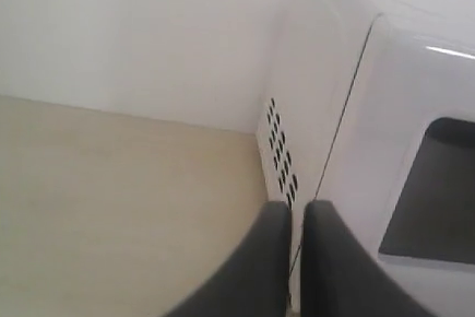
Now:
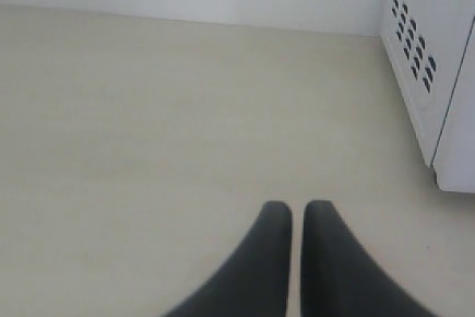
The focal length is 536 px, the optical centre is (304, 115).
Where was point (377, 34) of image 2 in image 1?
[252, 132]
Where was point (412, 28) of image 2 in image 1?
[281, 141]
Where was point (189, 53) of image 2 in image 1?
[54, 140]
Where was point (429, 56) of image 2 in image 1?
[293, 173]
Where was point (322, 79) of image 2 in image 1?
[193, 177]
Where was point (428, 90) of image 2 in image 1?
[290, 205]
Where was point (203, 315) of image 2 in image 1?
on the gripper
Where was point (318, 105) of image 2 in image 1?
[185, 206]
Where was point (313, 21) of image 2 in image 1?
[191, 114]
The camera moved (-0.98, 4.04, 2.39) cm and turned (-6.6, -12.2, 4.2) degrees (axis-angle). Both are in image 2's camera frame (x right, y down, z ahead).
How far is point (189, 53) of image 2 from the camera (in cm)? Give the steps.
In image 1: (54, 140)
Lens distortion: small
Corrected for the turn = (54, 140) rotated by (6.6, 12.2, -4.2) degrees = (182, 91)
Disparity in y = 91 − 53 = 38 px
Pixels from centre = 91 − 115 = -24 px
Depth = (focal length × move down − pixels from centre × move ahead) ÷ disparity = (536 × 4.04 − (-24) × 2.39) ÷ 38 = (2165.44 − (-57.36)) ÷ 38 = 2222.8 ÷ 38 = 58.5 cm
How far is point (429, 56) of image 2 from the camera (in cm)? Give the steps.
In image 1: (293, 173)
Lens distortion: small
Corrected for the turn = (293, 173) rotated by (6.6, 12.2, -4.2) degrees = (410, 108)
Disparity in y = 108 − 56 = 52 px
Pixels from centre = 108 − 115 = -7 px
Depth = (focal length × move down − pixels from centre × move ahead) ÷ disparity = (536 × 4.04 − (-7) × 2.39) ÷ 52 = (2165.44 − (-16.73)) ÷ 52 = 2182.17 ÷ 52 = 42.0 cm
